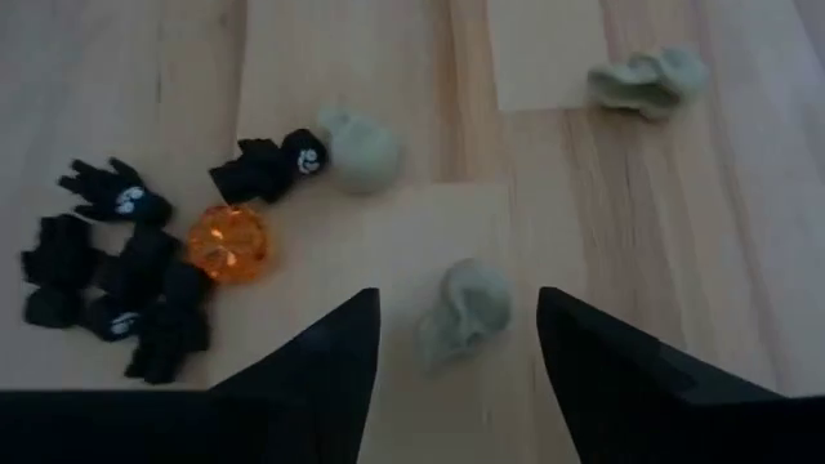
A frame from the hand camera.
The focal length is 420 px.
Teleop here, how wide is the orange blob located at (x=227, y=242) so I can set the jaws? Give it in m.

About 0.024 metres.

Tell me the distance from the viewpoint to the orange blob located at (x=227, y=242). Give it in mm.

About 123 millimetres.

